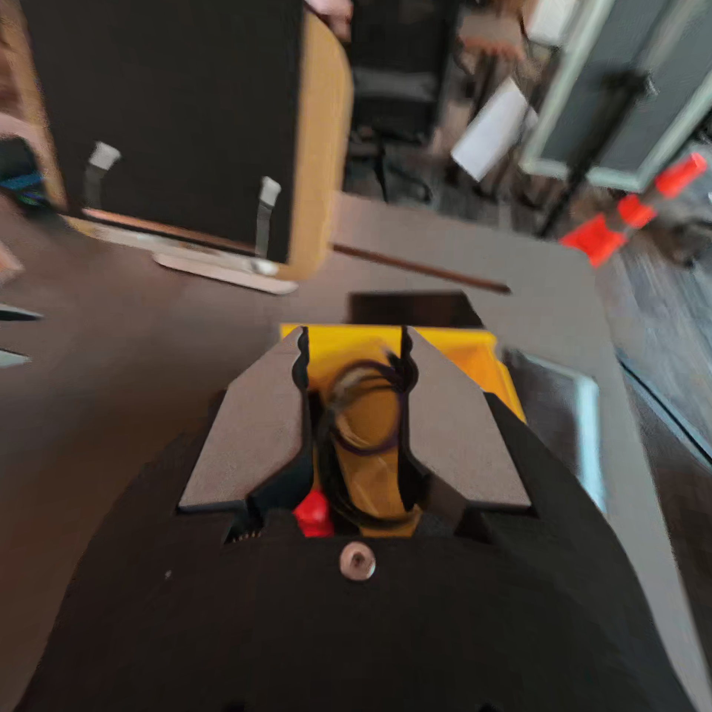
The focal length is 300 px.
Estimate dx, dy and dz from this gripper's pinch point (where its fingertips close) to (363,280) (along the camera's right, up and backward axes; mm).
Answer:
(13, 107, -326)

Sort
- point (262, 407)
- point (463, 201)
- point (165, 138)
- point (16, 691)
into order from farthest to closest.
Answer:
point (463, 201), point (165, 138), point (16, 691), point (262, 407)

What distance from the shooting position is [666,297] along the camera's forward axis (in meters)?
1.658

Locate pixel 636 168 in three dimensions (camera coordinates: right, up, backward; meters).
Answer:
(0.540, 0.360, -0.575)

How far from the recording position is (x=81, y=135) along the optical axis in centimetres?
32.5

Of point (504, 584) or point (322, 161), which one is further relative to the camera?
point (322, 161)

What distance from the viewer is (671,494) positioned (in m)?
1.068

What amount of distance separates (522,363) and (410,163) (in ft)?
7.772

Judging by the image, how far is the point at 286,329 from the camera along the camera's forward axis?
28.9 centimetres

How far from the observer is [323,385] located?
0.352 m

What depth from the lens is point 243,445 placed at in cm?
7.5

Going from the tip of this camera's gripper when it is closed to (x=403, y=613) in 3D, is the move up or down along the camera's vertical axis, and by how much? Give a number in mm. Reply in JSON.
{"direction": "down", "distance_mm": 52}

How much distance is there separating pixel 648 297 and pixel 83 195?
232.6cm

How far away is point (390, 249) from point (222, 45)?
32.5 centimetres

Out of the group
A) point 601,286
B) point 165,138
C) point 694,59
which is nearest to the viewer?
point 165,138

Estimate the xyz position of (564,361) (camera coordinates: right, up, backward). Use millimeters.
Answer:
(297, -7, -424)

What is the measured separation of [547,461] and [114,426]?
1.323 ft

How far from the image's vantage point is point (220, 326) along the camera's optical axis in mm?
408

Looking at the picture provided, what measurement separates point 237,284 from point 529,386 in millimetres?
434

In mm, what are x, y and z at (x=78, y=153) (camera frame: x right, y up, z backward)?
(-309, 226, -333)

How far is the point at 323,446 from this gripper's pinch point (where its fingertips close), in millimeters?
182

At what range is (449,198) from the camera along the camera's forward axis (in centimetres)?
206.3

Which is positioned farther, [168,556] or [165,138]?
[165,138]

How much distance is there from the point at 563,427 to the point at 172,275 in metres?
0.571

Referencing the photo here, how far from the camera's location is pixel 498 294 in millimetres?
486

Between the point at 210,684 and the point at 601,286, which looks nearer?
the point at 210,684

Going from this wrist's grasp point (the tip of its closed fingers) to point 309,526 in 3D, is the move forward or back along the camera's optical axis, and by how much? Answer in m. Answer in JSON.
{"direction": "forward", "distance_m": 0.113}
